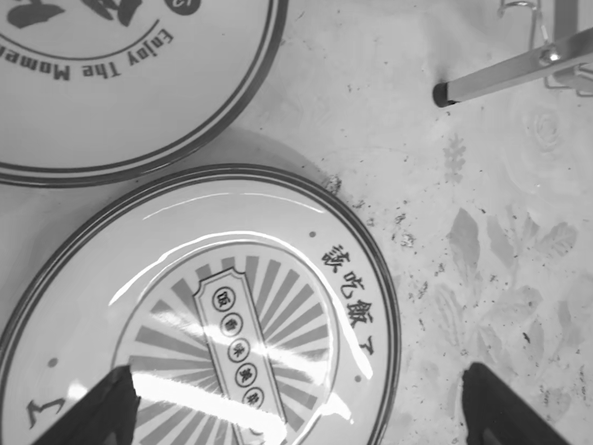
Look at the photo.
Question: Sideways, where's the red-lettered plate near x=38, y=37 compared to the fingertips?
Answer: 11.3 centimeters left.

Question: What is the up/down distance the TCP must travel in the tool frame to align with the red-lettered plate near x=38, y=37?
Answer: 6.9 centimeters up.

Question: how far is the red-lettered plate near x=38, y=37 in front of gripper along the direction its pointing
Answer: 10.8 centimeters.

